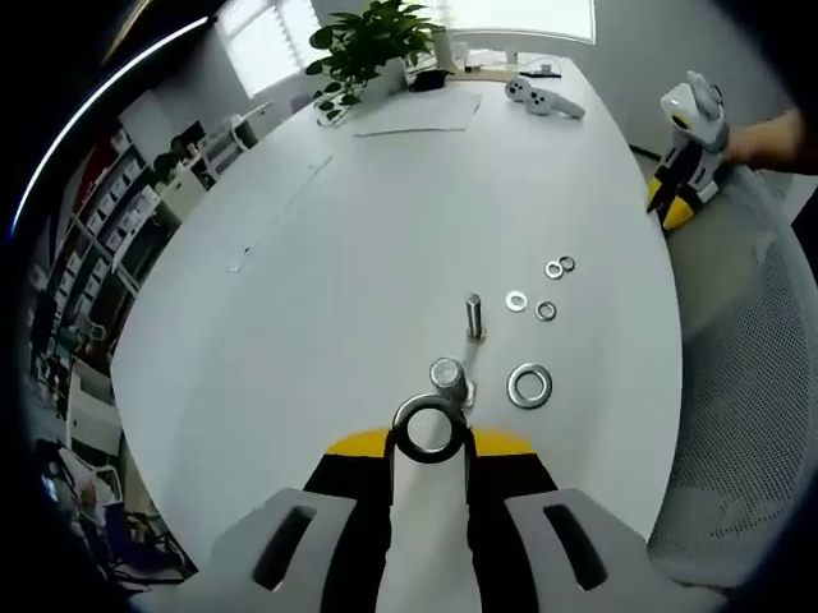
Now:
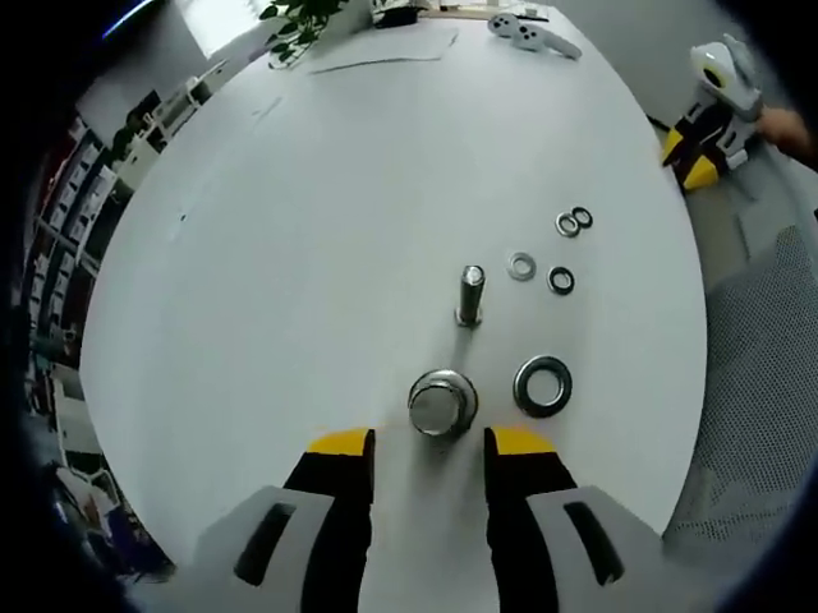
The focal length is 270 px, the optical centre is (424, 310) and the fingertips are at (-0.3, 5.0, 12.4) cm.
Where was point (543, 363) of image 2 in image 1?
[530, 369]
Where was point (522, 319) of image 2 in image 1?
[515, 338]
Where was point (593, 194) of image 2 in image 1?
[579, 242]
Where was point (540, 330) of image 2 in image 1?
[528, 345]
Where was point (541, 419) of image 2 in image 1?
[527, 411]
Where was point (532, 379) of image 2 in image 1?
[521, 380]
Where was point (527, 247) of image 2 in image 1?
[520, 286]
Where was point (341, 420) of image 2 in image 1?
[362, 422]
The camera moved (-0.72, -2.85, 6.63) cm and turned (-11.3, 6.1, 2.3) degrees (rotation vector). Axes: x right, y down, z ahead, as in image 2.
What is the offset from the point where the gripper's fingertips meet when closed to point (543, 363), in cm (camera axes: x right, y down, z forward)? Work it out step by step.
In image 1: (530, 369)
Lens distortion: small
Without the rotation = (530, 369) rotated by (11.3, -6.1, -2.3) degrees = (497, 310)
Shift in y = 310 - 363 = -53 px
Pixels from centre = 310 - 310 = 0 px
Depth = (focal length × move down - pixels from centre × move ahead) / shift = (270 × (-2.85) - 0 × 6.63) / (-53) = (-769.5 - 0) / (-53) = -769.5 / (-53) = 14.5 cm
Right of the camera ≈ 7.0 cm
Down from the camera ≈ 3.1 cm
Offset = (right, down, depth) - fingertips = (7.0, 3.1, 14.5) - (-0.3, 5.0, 12.4) = (7.3, -1.9, 2.1) cm
Between the fingers? no
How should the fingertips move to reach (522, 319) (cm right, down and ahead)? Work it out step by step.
In image 1: (515, 338)
Lens distortion: small
Without the rotation = (515, 338) rotated by (11.3, -6.1, -2.3) degrees = (484, 281)
Shift in x = 484 - 522 = -38 px
Pixels from centre = 484 - 424 = 60 px
Depth = (focal length × move right - pixels from centre × move ahead) / shift = (270 × (-0.72) - 60 × 6.63) / (-38) = (-194.4 - 397.8) / (-38) = -592.2 / (-38) = 15.6 cm
Right of the camera ≈ 5.9 cm
Down from the camera ≈ 0.5 cm
Offset = (right, down, depth) - fingertips = (5.9, 0.5, 15.6) - (-0.3, 5.0, 12.4) = (6.2, -4.5, 3.2) cm
Between the fingers? no
